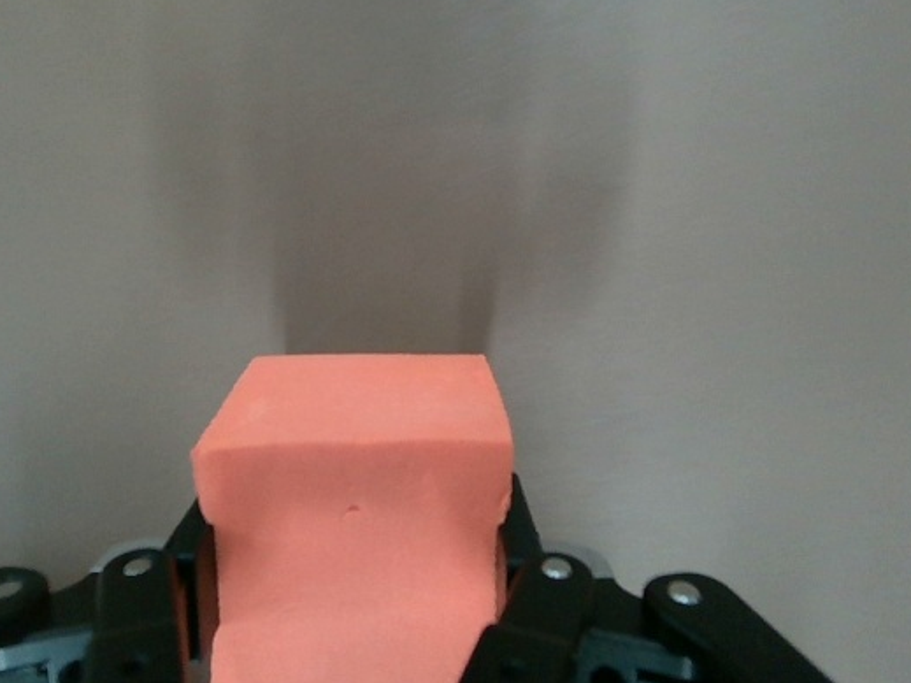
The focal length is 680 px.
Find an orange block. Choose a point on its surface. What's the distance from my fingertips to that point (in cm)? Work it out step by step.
Where the fingertips would meet: at (364, 530), depth ≈ 16.4 cm
Orange block: at (353, 474), depth ≈ 12.7 cm
Forward = object depth - fingertip depth = 12.7 - 16.4 = -3.7 cm
Right of the fingertips ≈ 0.0 cm
Down from the fingertips ≈ -2.4 cm
Straight-line distance = sqrt(forward^2 + right^2 + down^2) = sqrt((-3.7)^2 + 0.0^2 + (-2.4)^2) = 4.4 cm
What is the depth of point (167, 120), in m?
0.218
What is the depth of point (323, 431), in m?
0.129
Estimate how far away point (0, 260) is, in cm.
23.3
